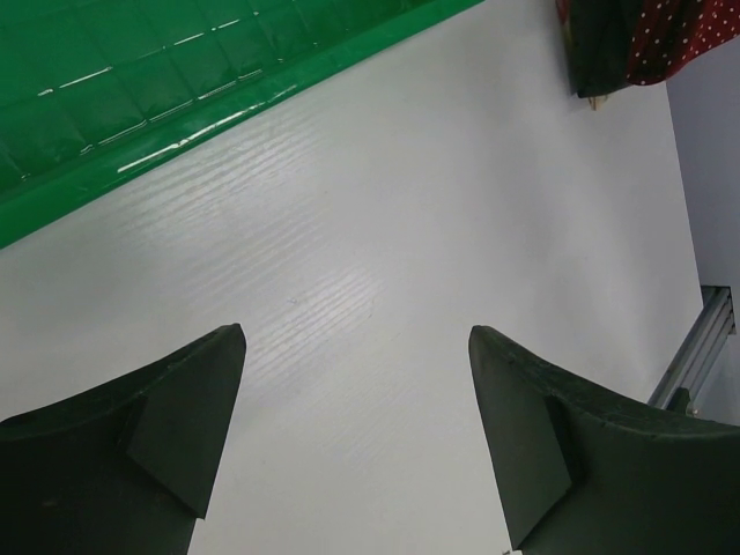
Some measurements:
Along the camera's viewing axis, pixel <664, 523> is 5.4 cm out.
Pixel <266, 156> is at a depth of 24.3 cm.
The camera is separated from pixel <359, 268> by 28.4 cm.
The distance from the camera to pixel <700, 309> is 69.2 cm.
